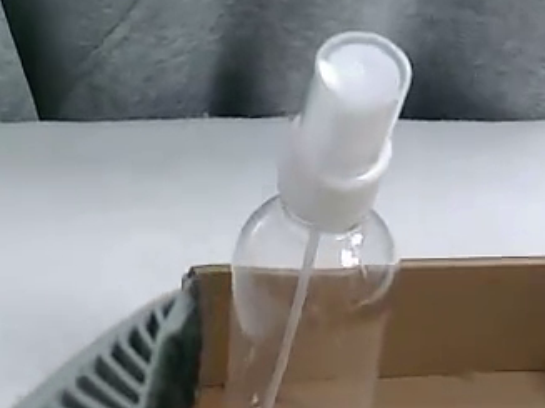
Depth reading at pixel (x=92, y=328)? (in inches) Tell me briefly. Somewhere near 11 inches.
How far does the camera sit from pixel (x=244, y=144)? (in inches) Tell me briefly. Estimated at 15 inches.
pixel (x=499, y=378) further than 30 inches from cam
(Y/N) N.
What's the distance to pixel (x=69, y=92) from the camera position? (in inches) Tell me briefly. Maybe 16 inches.
